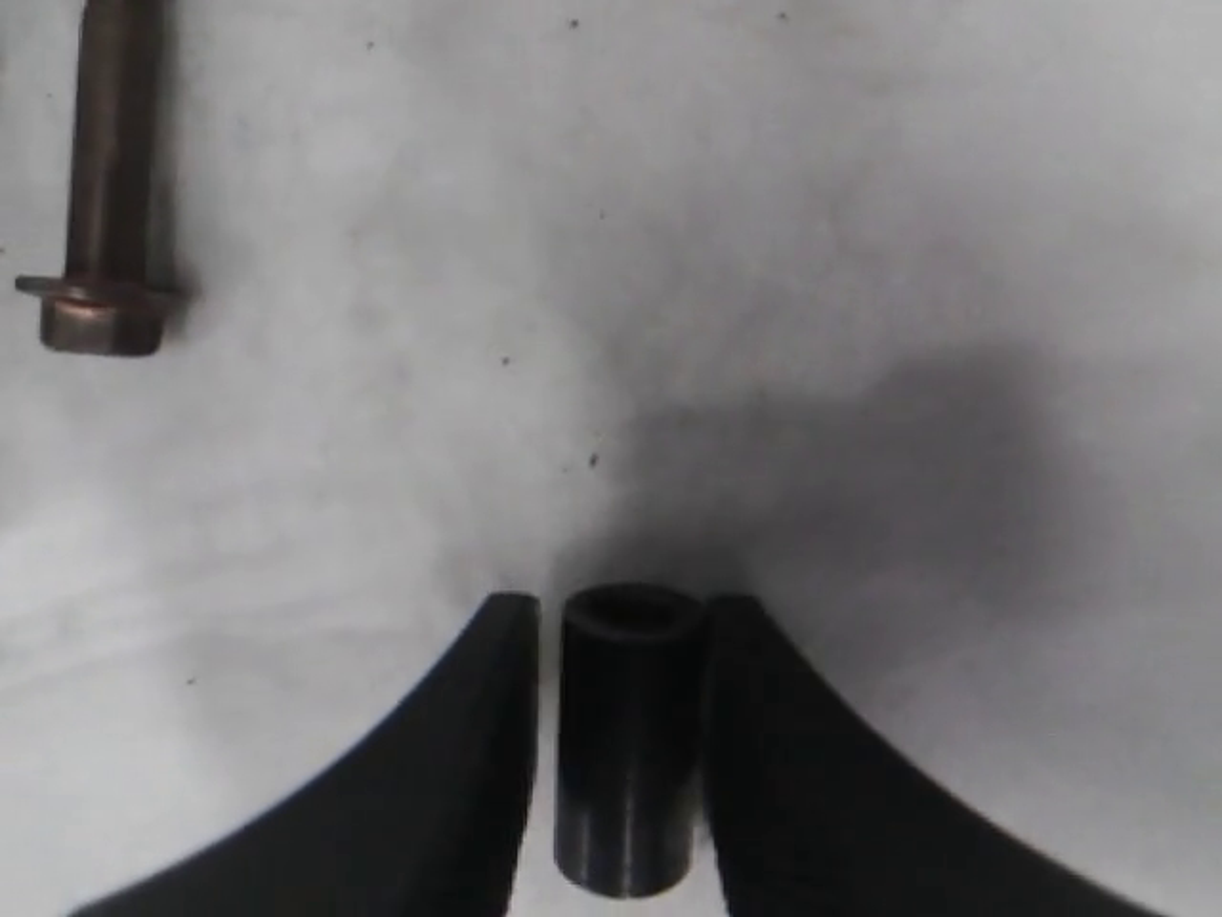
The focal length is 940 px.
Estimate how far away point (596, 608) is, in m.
0.111
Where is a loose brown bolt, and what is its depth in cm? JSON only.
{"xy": [113, 182], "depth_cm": 11.9}
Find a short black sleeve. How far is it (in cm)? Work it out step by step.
Pixel: (629, 747)
Edge pixels: (557, 737), (700, 746)
Size in the image = √((700 - 557)² + (746 - 737)²) = 143 px
True size ≈ 1.6 cm
Depth = focal length × true size / size in the image = 940 × 1.6 / 143 = 10.5 cm
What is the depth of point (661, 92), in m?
0.107
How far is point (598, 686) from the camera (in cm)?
10.3
